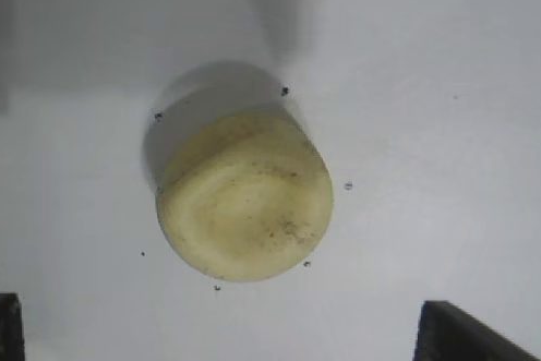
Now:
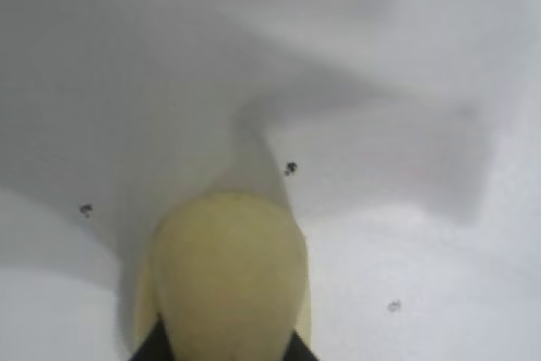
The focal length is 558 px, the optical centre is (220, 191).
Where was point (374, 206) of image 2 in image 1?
[335, 117]
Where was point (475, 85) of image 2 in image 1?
[392, 41]
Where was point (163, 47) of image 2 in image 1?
[212, 14]
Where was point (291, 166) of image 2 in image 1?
[285, 90]
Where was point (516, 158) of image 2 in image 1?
[418, 87]
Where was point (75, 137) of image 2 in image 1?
[157, 69]
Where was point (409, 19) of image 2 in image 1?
[353, 1]
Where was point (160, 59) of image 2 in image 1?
[211, 21]
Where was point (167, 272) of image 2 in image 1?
[211, 142]
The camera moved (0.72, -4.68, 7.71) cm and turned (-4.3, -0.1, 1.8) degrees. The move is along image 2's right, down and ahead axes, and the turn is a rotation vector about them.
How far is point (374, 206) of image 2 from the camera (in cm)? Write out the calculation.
In image 1: (335, 117)
Lens distortion: small
Without the rotation = (335, 117) rotated by (4.3, 0.1, -1.8) degrees = (334, 70)
Shift in y = 70 - 206 = -136 px
Pixels from centre = 70 - 191 = -121 px
Depth = (focal length · move down - pixels from centre · move ahead) / shift = (558 · (-4.68) - (-121) · 7.71) / (-136) = (-2611.44 - (-932.91)) / (-136) = -1678.53 / (-136) = 12.3 cm
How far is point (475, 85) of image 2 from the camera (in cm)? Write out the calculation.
In image 1: (392, 41)
Lens distortion: small
Without the rotation = (392, 41) rotated by (4.3, 0.1, -1.8) degrees = (392, -11)
Shift in y = -11 - 85 = -96 px
Pixels from centre = -11 - 191 = -202 px
Depth = (focal length · move down - pixels from centre · move ahead) / shift = (558 · (-4.68) - (-202) · 7.71) / (-96) = (-2611.44 - (-1557.42)) / (-96) = -1054.02 / (-96) = 11.0 cm
